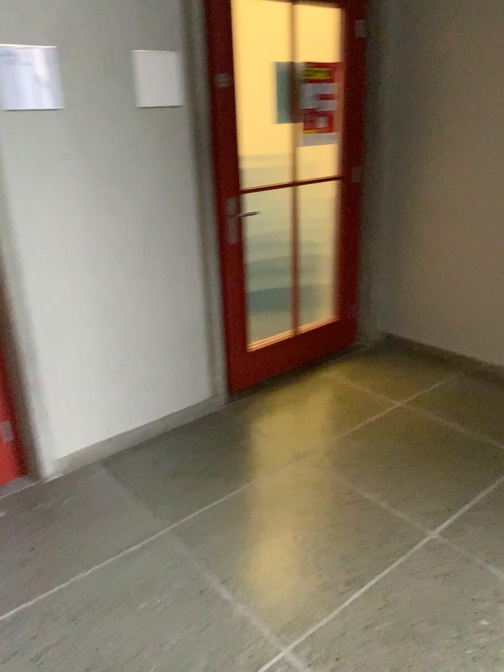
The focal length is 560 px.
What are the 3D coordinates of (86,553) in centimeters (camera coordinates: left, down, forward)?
(58, 80, 199)

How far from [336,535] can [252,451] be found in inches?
26.0

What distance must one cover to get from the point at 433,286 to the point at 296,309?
2.83ft

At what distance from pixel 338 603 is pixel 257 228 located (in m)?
1.88

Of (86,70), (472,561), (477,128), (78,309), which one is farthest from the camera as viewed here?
(477,128)

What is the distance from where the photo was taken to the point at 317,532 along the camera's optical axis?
80.7 inches

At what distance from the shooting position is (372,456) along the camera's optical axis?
2506 millimetres

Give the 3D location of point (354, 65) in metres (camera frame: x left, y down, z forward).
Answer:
(-0.58, -1.47, 3.13)

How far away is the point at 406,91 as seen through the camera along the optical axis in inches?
127

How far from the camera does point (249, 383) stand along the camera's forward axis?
3.18m

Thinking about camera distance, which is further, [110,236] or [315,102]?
[315,102]

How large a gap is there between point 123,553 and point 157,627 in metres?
0.35

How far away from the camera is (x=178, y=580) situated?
1.86 metres

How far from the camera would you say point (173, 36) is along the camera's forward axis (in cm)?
235

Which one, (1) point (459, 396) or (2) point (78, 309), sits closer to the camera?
(2) point (78, 309)

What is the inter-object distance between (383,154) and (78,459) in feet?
7.90

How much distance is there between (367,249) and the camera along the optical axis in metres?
3.56

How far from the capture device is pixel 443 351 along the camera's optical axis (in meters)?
3.46

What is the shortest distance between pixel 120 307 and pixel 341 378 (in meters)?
1.42

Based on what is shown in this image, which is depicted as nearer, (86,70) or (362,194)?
(86,70)

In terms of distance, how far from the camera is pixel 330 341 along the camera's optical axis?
3570mm

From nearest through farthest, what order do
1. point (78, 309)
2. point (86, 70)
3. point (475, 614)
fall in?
point (475, 614), point (86, 70), point (78, 309)

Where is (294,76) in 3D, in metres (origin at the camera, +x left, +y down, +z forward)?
(-0.22, -1.31, 2.89)
